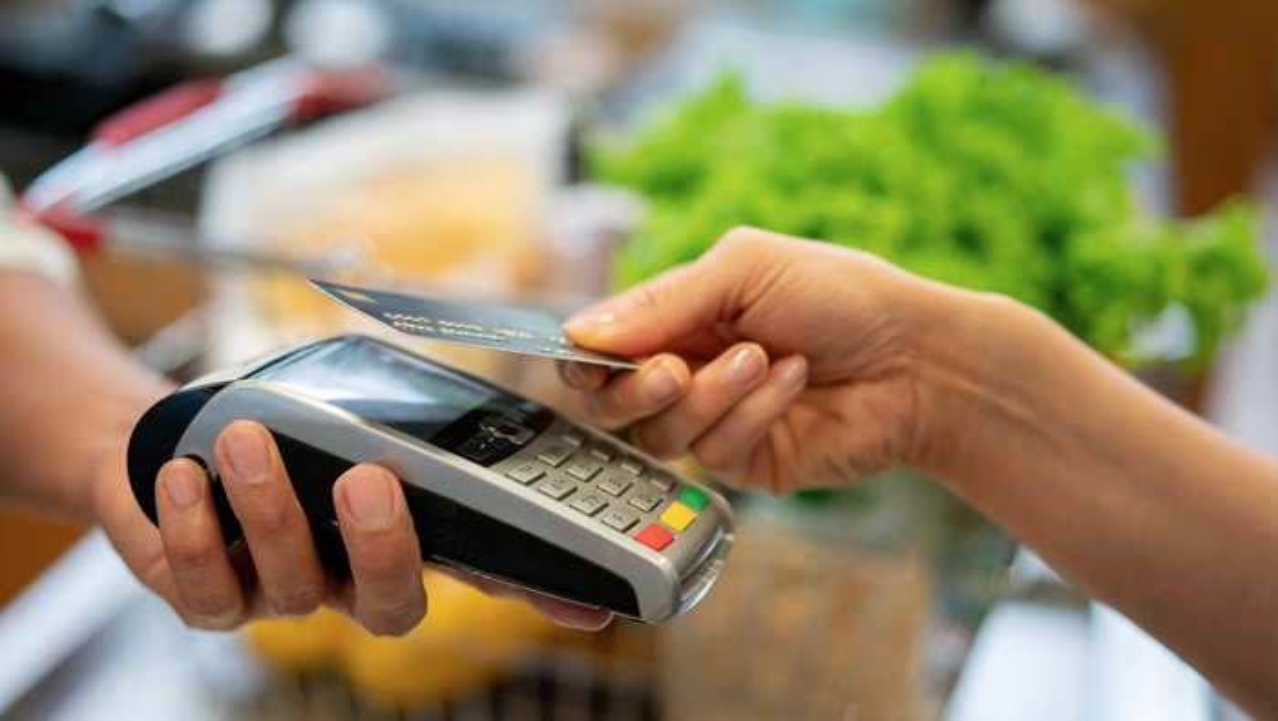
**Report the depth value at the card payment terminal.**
32.9 centimeters

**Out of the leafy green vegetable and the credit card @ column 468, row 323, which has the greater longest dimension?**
the leafy green vegetable

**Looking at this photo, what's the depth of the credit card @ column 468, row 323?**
34.8 centimeters

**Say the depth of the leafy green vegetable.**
51.0 centimeters

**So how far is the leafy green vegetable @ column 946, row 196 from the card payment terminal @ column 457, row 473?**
26.3 centimeters

